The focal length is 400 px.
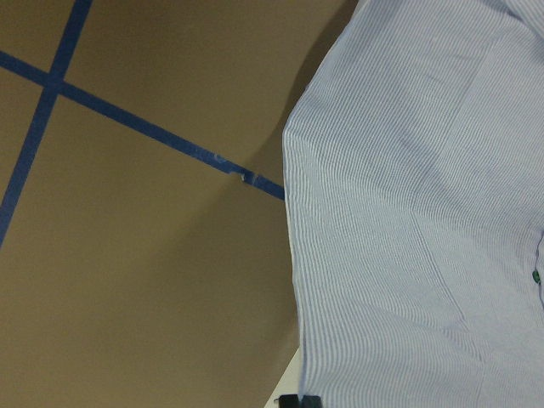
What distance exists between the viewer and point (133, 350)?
328mm

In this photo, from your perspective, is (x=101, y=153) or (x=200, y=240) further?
(x=200, y=240)

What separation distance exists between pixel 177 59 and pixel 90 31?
2.30 inches

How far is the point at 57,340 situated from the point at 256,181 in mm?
205

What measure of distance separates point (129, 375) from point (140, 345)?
1.20 inches

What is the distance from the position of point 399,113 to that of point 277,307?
18.5 cm

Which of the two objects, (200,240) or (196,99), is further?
(200,240)

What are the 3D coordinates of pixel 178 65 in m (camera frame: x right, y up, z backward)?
(-0.066, 0.099, -0.277)

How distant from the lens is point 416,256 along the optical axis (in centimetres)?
28.9

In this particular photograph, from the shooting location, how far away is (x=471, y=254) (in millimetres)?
320

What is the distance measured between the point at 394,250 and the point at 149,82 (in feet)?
0.692

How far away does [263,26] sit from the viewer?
27.6 centimetres

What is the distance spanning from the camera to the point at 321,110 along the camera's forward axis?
29.4 cm

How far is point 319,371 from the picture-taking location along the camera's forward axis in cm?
19.4

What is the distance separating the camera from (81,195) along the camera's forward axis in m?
0.291

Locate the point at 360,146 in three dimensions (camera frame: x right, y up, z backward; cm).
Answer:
(6.6, 4.5, -29.7)

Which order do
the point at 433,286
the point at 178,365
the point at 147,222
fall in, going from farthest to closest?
the point at 178,365 > the point at 147,222 > the point at 433,286

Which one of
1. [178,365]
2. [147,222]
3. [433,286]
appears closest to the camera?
[433,286]

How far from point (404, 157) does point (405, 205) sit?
0.120 feet

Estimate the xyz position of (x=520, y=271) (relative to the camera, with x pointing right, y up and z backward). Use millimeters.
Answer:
(214, -56, -340)

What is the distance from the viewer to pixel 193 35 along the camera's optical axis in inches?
10.73

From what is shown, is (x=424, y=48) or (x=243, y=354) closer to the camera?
(x=424, y=48)

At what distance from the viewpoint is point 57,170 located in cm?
28.6
